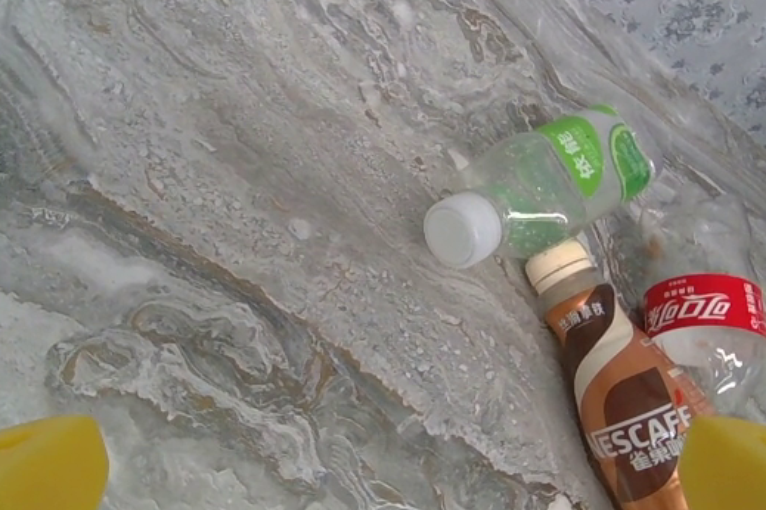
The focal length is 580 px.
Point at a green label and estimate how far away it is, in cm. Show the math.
Location: (574, 139)
Opposite edges: (559, 119), (602, 180)
Apparent size = √((602 − 559)² + (180 − 119)²) = 75 px
True size ≈ 3.7 cm
Depth = focal length × true size / apparent size = 580 × 3.7 / 75 = 28.6 cm
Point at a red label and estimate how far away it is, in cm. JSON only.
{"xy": [703, 298], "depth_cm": 30.9}
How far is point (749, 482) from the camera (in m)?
0.08
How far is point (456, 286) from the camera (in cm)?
28.8
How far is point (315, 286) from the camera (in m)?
0.25
